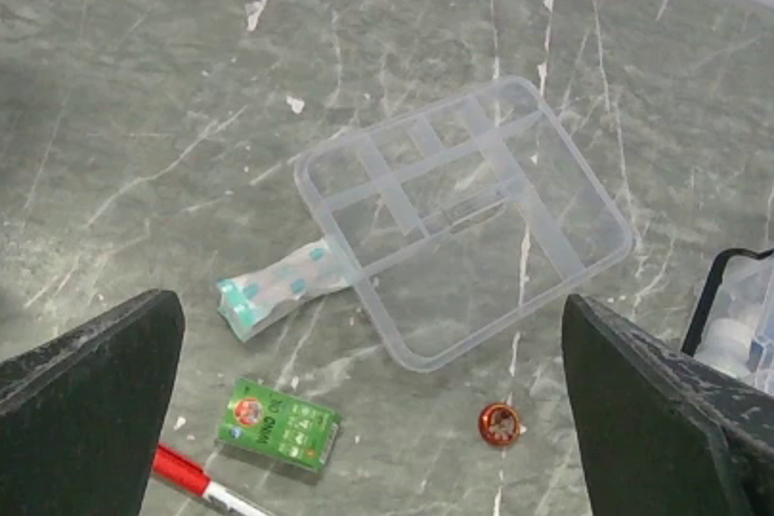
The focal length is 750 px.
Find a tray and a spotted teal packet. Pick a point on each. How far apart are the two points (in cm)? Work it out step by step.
Tray: at (463, 218), depth: about 51.7 cm
Spotted teal packet: at (278, 285), depth: about 43.4 cm
Offset in the image plane: about 12.1 cm
Depth offset = 51.7 - 43.4 = 8.3 cm
Total distance = sqrt(offset in the image plane^2 + depth offset^2) = sqrt(12.1^2 + 8.3^2) = 14.7 cm
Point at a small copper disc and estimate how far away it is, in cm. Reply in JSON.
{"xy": [499, 423], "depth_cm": 46.0}
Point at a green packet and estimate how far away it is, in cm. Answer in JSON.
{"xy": [279, 423], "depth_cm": 40.3}
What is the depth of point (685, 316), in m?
0.544
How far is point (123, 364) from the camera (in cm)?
12.2
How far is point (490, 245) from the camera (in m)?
0.515
